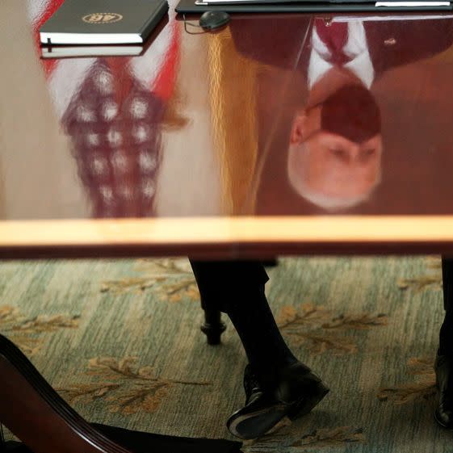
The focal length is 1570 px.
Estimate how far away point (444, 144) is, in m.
2.413
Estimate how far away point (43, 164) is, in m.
2.433
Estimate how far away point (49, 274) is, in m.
3.861
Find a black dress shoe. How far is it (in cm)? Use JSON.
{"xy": [275, 399], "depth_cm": 311.8}
